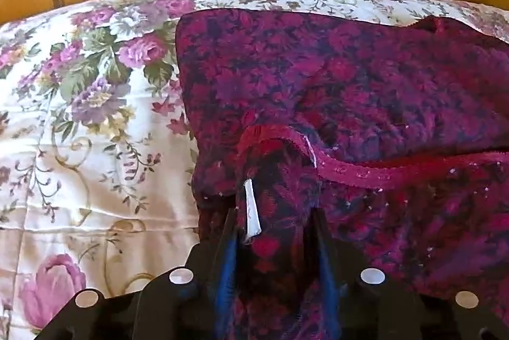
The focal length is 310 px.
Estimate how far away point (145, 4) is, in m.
0.349
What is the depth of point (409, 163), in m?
0.156
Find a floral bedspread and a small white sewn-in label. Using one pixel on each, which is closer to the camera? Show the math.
Floral bedspread: pixel (33, 152), depth ≈ 20.2 cm
Small white sewn-in label: pixel (253, 226), depth ≈ 9.9 cm
Comparison: 9.9 < 20.2
Closer to the camera: small white sewn-in label
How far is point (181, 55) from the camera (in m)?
0.212
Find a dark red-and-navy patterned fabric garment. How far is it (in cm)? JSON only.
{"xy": [434, 138], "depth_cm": 17.1}
